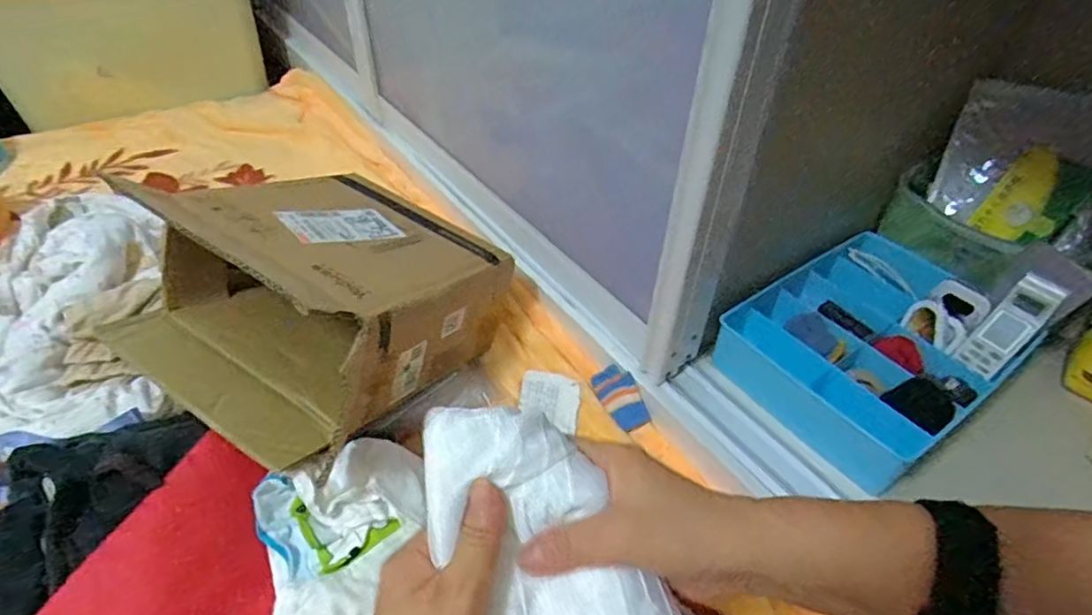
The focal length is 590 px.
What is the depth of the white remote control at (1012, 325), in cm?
70.1
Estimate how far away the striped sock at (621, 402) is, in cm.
73.7
